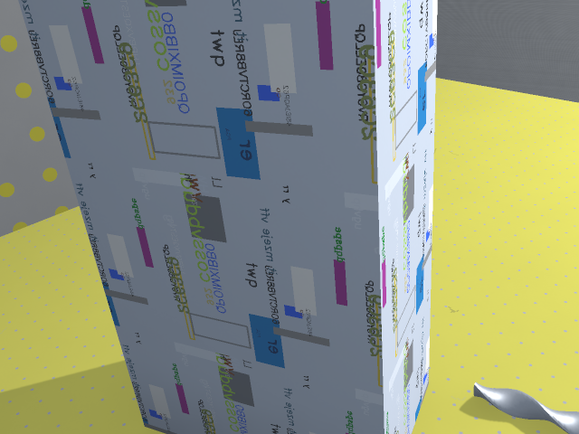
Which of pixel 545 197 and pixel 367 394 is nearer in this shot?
pixel 367 394

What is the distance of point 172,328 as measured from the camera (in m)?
0.20

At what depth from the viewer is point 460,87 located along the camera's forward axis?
56.6 centimetres

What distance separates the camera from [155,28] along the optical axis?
5.65 inches

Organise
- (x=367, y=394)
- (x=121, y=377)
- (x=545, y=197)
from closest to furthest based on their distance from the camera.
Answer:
1. (x=367, y=394)
2. (x=121, y=377)
3. (x=545, y=197)

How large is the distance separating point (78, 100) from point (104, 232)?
0.04m

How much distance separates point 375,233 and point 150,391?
4.72 inches

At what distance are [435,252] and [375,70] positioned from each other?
21.1cm

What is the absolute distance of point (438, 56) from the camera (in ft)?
9.10

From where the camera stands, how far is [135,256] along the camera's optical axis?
187 millimetres

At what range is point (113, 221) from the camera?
183 millimetres

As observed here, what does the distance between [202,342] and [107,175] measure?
0.200 ft

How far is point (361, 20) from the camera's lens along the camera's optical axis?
0.12 metres

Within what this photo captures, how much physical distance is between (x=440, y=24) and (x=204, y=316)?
2.76m

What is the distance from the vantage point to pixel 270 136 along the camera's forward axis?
0.474 feet

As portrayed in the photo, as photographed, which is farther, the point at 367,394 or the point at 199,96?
the point at 367,394

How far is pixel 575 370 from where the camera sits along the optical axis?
0.784 feet

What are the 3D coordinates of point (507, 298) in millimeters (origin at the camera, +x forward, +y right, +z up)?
(282, 103, -39)

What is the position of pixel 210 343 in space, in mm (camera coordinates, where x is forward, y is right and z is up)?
(192, -25, -40)

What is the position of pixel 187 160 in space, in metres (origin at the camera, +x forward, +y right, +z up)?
(0.159, -0.027, 0.015)

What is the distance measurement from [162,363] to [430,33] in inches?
5.44

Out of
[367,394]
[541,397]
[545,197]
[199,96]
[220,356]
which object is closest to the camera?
[199,96]
